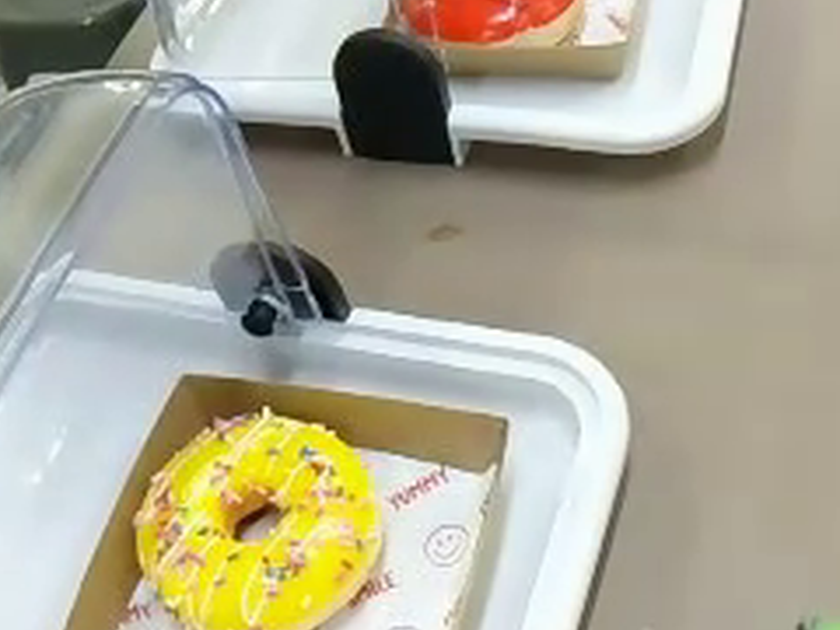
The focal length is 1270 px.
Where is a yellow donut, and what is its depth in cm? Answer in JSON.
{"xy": [281, 586], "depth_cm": 44.8}
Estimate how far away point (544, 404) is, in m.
0.496
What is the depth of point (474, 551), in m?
0.460
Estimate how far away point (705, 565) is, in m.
0.462
